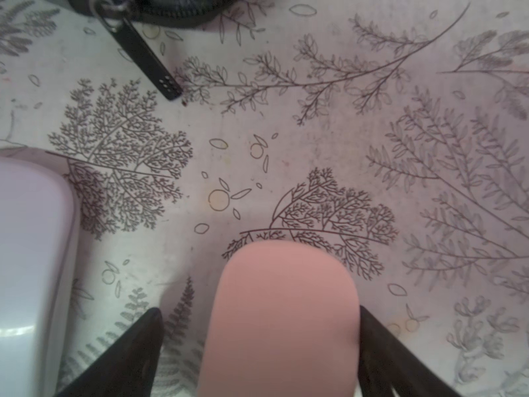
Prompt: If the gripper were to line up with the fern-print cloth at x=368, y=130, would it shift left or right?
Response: It's right for the fern-print cloth at x=368, y=130.

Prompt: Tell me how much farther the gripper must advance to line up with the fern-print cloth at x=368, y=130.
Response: Approximately 3.8 centimeters.

